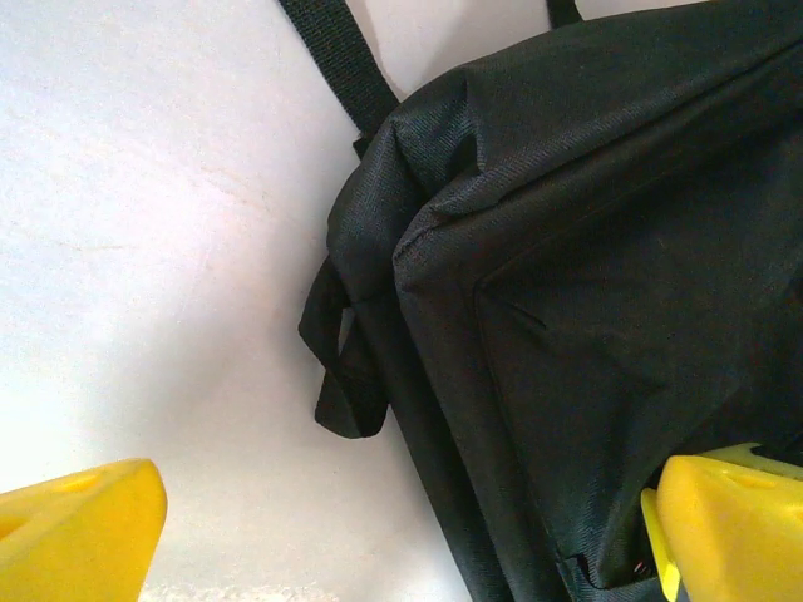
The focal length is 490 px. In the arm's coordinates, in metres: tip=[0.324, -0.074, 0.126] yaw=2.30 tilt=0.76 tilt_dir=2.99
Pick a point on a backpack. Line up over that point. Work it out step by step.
Backpack: pixel (565, 264)
Spot straight below the gripper: (238, 390)
Offset right in the picture ≈ 0.104 m
Offset up in the picture ≈ 0.045 m
Picture right, in the arm's axes = (cos(yaw), sin(yaw)) = (cos(2.30), sin(2.30)) = (-0.666, 0.746)
Picture up, in the arm's axes = (-sin(yaw), cos(yaw)) = (-0.746, -0.666)
Move = offset right × picture right + offset up × picture up = 0.104 × (-0.666, 0.746) + 0.045 × (-0.746, -0.666) = (-0.103, 0.048) m
New position = tip + move = (0.324, -0.074) + (-0.103, 0.048) = (0.221, -0.026) m
Length of the move = √((-0.103)² + 0.048²) = 0.114 m
Already lined up (within 0.02 m)? 0.114 ≥ 0.02, so no
